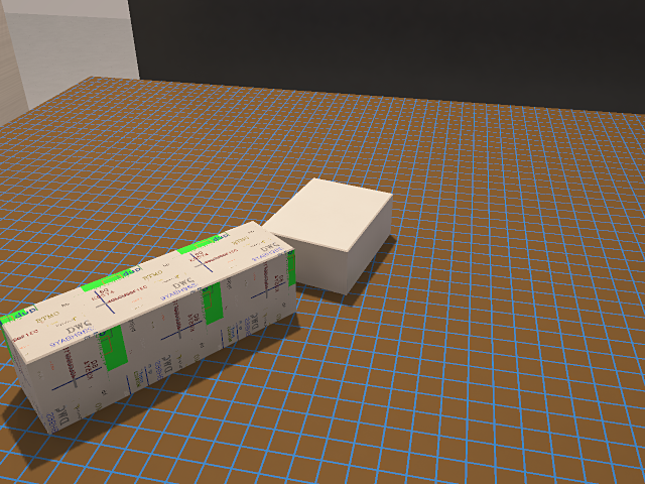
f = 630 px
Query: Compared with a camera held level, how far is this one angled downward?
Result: ~32°.
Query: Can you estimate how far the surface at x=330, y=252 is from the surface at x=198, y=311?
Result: ~98 mm.
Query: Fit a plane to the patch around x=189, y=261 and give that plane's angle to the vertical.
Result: ~90°.
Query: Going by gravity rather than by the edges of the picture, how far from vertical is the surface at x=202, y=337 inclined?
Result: ~0°.
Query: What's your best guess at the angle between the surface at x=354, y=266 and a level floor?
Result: ~90°.
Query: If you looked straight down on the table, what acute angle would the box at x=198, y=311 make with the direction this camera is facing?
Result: ~50°.
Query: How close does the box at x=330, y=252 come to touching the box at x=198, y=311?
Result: ~10 mm.
